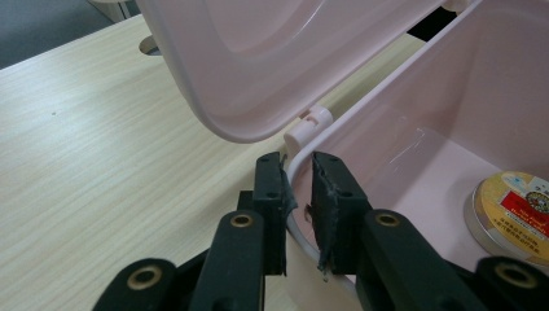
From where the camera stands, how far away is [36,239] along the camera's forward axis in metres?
0.207

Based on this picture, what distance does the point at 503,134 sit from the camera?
0.218m

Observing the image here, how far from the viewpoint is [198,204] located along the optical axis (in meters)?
0.226

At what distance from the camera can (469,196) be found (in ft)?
0.710

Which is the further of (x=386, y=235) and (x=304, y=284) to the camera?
(x=304, y=284)

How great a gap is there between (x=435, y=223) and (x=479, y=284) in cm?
17.5

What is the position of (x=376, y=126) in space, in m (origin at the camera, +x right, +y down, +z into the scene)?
(0.060, -0.017, 0.167)

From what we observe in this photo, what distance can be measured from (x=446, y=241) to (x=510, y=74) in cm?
12.5

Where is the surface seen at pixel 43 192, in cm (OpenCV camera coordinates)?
(-19.0, 3.0, 22.9)

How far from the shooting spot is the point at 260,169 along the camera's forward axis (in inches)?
3.60

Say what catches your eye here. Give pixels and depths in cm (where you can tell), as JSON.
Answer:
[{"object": "lid", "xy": [259, 58]}, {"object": "tin", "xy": [514, 207], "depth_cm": 19.2}]

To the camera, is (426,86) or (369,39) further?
(426,86)

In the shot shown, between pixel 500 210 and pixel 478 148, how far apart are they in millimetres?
66

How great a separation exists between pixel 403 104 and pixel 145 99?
24.5 cm

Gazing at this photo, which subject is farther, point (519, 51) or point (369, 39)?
point (519, 51)

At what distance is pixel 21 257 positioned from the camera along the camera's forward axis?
200 millimetres

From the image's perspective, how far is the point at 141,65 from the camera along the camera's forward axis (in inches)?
12.69

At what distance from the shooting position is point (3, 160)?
246 mm
